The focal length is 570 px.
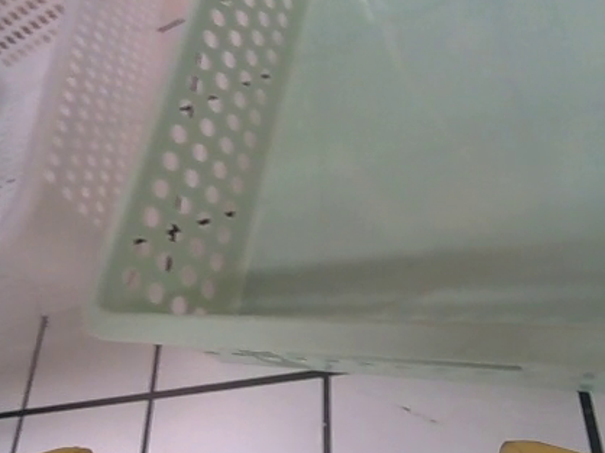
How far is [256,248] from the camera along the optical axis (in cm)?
30.0

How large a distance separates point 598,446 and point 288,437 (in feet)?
0.392

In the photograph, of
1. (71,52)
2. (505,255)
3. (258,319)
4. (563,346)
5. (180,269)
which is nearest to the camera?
(563,346)

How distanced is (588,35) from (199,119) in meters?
0.184

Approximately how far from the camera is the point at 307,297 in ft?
0.891

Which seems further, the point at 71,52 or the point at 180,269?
the point at 71,52

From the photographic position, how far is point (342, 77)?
333mm

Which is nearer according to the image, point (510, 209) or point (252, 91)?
point (510, 209)

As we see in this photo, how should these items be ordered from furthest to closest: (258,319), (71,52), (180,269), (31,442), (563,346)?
(31,442), (71,52), (180,269), (258,319), (563,346)

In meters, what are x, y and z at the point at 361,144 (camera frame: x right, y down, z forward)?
(0.030, -0.042, 0.302)

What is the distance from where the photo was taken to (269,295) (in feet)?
0.923

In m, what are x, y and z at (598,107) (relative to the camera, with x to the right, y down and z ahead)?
(0.126, -0.050, 0.249)

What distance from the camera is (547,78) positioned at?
26.9cm

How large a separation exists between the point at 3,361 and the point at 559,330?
1.128ft

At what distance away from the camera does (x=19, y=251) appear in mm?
242

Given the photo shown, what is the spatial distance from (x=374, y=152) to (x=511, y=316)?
4.41 inches

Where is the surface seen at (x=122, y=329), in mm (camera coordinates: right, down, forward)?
(-66, 38, 204)

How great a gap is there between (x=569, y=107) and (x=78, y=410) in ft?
0.952

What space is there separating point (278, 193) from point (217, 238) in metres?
0.047

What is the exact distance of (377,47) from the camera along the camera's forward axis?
1.090ft

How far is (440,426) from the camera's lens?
0.711 feet

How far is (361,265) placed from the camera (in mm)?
267

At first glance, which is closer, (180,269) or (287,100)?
(180,269)
